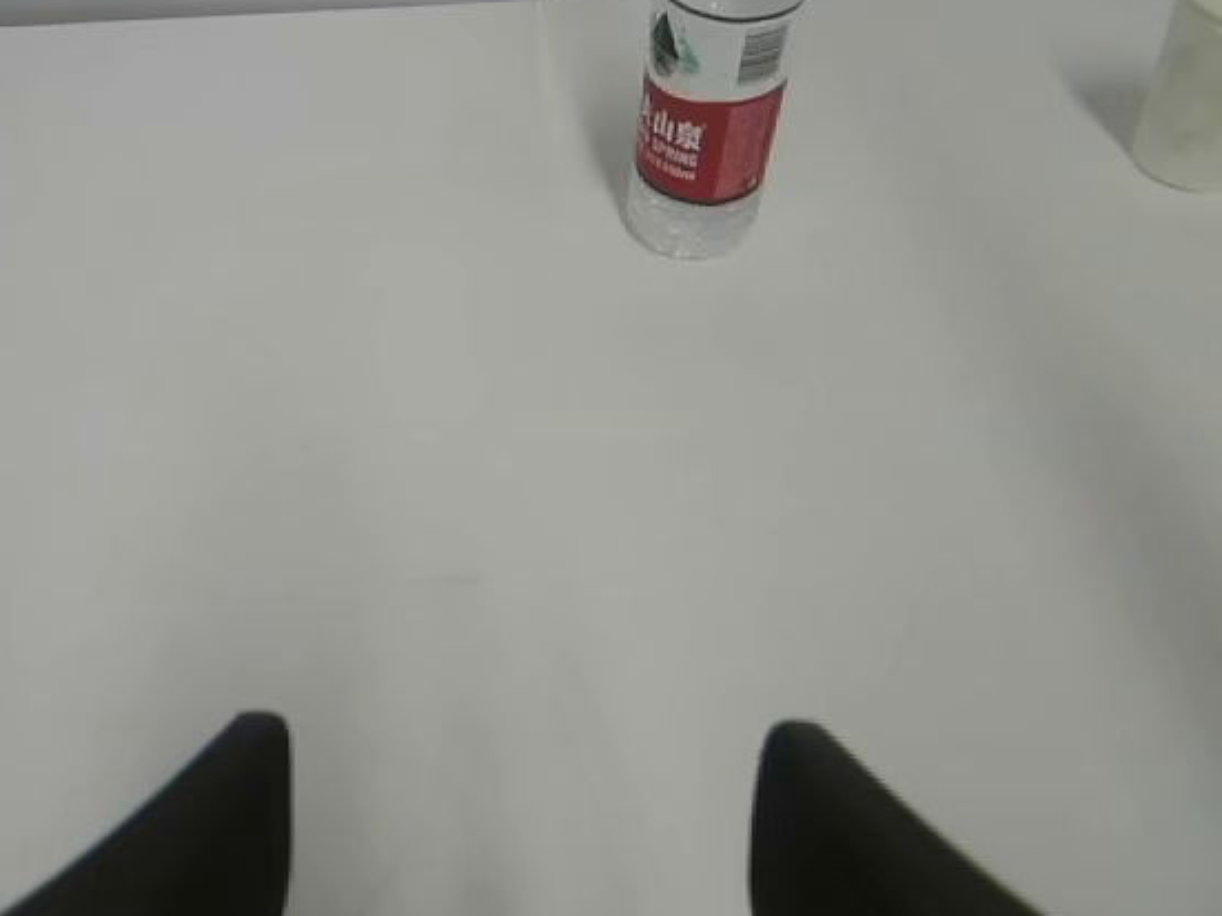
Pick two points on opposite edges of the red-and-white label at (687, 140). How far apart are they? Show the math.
Actual size ≈ 4.9 cm
Edges: (637, 138), (770, 144)
Size in pixels = √((770 - 637)² + (144 - 138)²) = 133 px
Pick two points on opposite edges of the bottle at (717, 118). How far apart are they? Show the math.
Actual size ≈ 4.9 cm
Edges: (638, 109), (775, 126)
Size in pixels = √((775 - 638)² + (126 - 109)²) = 138 px
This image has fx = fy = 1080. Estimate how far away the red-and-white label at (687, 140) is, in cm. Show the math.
Distance from the camera = focal length · actual size / size in pixels = 1080 · 4.9 / 133 = 39.8 cm
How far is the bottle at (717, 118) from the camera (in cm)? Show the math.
Distance from the camera = focal length · actual size / size in pixels = 1080 · 4.9 / 138 = 38.3 cm
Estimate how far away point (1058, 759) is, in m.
0.303
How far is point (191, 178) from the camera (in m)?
0.479
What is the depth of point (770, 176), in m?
0.479
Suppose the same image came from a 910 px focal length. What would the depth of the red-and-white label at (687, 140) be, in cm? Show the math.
Distance from the camera = focal length · actual size / size in pixels = 910 · 4.9 / 133 = 33.5 cm
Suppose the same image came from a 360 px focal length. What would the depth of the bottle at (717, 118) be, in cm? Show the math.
Distance from the camera = focal length · actual size / size in pixels = 360 · 4.9 / 138 = 12.8 cm
